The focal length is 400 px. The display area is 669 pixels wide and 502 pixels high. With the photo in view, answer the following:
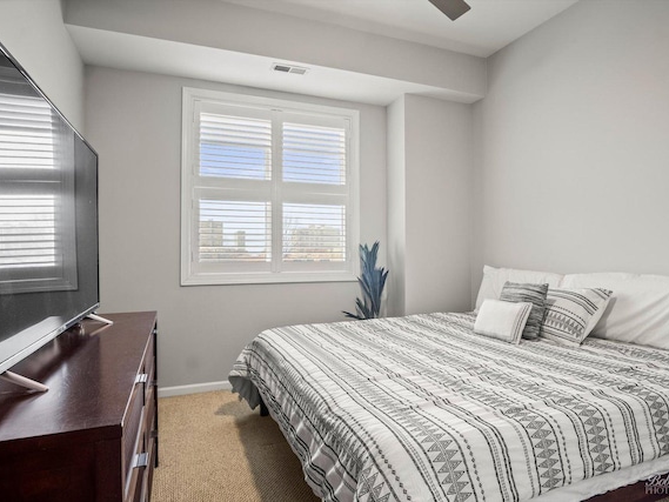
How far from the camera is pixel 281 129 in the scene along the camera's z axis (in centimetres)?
367

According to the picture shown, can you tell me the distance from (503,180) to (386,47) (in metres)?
1.53

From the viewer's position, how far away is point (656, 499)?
5.19 ft

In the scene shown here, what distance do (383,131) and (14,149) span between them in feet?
11.0

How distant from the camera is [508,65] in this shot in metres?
3.51

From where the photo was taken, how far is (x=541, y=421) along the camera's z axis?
1.31 m

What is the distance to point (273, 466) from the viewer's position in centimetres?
216

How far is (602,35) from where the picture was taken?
8.97ft

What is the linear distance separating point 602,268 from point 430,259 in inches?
55.3

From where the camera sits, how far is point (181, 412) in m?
2.92

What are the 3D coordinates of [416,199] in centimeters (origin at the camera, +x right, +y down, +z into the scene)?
(76, -48, 372)

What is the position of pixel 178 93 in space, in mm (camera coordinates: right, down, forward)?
(-1267, -1279, 3314)

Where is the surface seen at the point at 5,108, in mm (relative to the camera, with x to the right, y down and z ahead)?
(-804, -347, 1007)

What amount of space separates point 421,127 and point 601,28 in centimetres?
148

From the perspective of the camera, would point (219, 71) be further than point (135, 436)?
Yes

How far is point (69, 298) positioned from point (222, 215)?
2006 mm

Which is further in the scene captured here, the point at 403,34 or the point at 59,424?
the point at 403,34

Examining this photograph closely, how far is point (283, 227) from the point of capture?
3.67 metres

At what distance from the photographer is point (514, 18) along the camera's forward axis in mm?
3112

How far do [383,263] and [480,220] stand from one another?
101 centimetres

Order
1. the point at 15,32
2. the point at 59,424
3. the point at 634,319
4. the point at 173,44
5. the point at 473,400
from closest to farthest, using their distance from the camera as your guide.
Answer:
the point at 59,424 < the point at 473,400 < the point at 15,32 < the point at 634,319 < the point at 173,44

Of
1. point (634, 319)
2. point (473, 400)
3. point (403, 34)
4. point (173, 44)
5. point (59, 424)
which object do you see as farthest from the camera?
point (403, 34)

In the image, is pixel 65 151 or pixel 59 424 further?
pixel 65 151
